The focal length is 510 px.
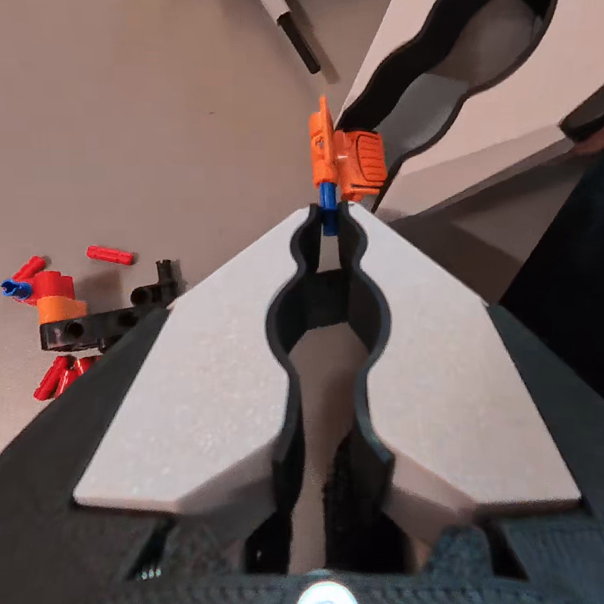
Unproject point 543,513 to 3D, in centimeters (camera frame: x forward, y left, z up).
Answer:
(6.3, -3.0, -2.5)

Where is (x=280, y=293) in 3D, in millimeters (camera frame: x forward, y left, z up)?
(99, 4, 2)

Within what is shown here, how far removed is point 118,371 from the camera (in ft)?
0.28

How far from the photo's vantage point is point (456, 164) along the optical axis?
0.13 meters

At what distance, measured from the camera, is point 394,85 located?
6.08 inches

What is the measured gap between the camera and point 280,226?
0.12 m

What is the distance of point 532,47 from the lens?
0.12 m

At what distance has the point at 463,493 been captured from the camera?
0.07 meters

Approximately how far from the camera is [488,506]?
0.06 metres

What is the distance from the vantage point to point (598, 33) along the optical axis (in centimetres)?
10.8

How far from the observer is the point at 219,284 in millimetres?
102
